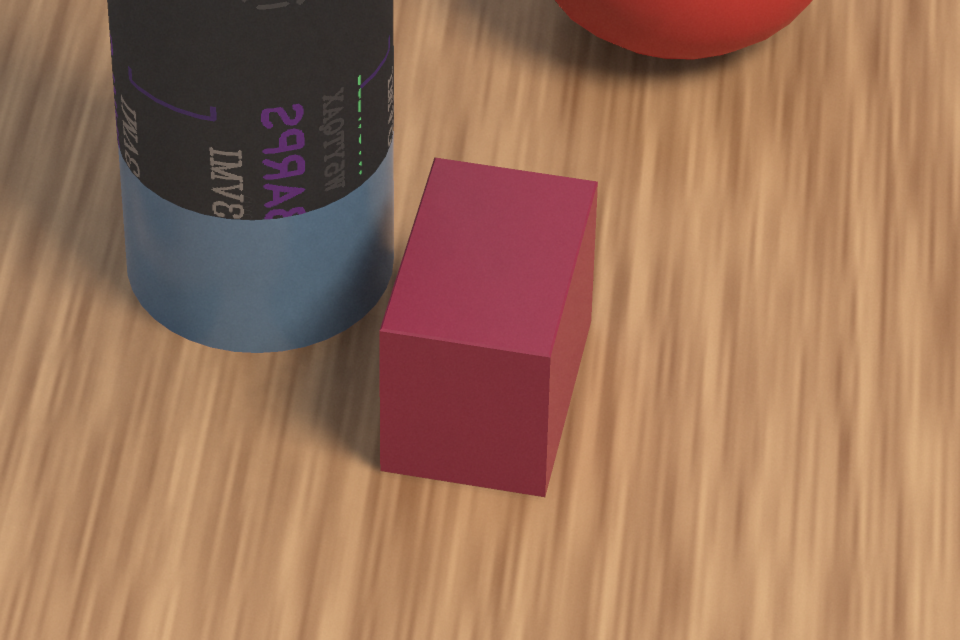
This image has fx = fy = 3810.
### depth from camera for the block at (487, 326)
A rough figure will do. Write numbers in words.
seventy-eight centimetres

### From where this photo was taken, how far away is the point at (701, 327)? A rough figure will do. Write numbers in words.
eighty-four centimetres

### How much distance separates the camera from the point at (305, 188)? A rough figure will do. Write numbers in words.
eighty centimetres

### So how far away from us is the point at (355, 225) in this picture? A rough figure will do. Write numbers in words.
eighty-two centimetres

